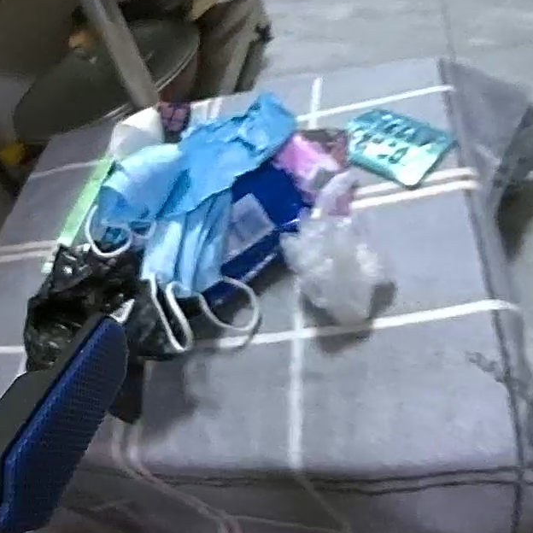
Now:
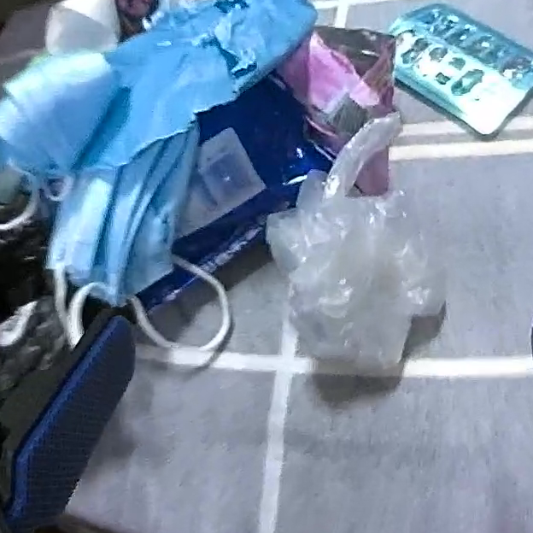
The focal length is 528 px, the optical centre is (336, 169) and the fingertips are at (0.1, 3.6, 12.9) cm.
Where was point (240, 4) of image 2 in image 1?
[249, 117]
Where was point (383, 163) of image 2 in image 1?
[346, 203]
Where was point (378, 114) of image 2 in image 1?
[340, 172]
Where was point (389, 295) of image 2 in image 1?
[356, 269]
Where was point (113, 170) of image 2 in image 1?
[183, 215]
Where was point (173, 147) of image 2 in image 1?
[220, 201]
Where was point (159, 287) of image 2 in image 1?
[213, 291]
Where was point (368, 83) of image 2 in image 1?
[333, 158]
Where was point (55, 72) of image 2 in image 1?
[149, 154]
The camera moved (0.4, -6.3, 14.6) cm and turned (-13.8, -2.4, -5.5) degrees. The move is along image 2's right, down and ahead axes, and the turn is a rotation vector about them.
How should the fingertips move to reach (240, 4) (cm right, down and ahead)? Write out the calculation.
In image 1: (249, 117)
Lens distortion: small
With the camera's turn undone = (249, 117) rotated by (13.8, 2.4, 5.5) degrees = (279, -24)
Shift in x = 279 - 240 = 39 px
Pixels from centre = 279 - 336 = -57 px
Depth = (focal length · move right - pixels from centre · move ahead) / shift = (528 · 0.4 - (-57) · 14.6) / 39 = (211.2 - (-832.2)) / 39 = 1043.4 / 39 = 26.8 cm
Right of the camera ≈ -5.1 cm
Down from the camera ≈ -8.7 cm
Offset = (right, down, depth) - fingertips = (-5.1, -8.7, 26.8) - (0.1, 3.6, 12.9) = (-5.2, -12.3, 13.9) cm
Between the fingers? no
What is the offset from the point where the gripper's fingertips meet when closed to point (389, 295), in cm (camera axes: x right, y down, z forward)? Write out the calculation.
In image 1: (356, 269)
Lens distortion: small
With the camera's turn undone = (356, 269) rotated by (13.8, 2.4, 5.5) degrees = (374, 143)
Shift in y = 143 - 295 = -152 px
Pixels from centre = 143 - 169 = -26 px
Depth = (focal length · move down - pixels from centre · move ahead) / shift = (528 · (-6.3) - (-26) · 14.6) / (-152) = (-3326.4 - (-379.6)) / (-152) = -2946.8 / (-152) = 19.4 cm
Right of the camera ≈ 2.0 cm
Down from the camera ≈ 4.8 cm
Offset = (right, down, depth) - fingertips = (2.0, 4.8, 19.4) - (0.1, 3.6, 12.9) = (1.9, 1.2, 6.5) cm
Between the fingers? no
